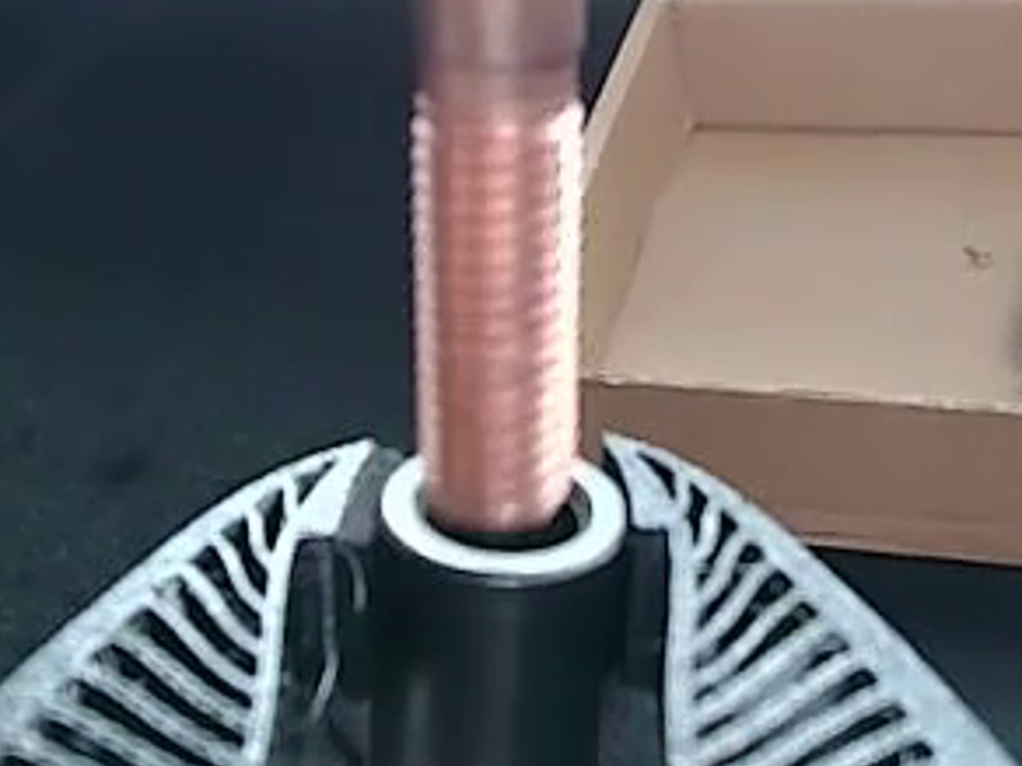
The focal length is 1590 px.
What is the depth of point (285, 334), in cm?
37.6
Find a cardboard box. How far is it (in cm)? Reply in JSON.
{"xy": [834, 173], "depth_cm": 40.0}
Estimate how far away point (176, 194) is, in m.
0.432
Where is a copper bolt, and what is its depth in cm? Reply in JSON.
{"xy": [491, 323], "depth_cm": 11.0}
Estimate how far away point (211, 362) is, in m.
0.370
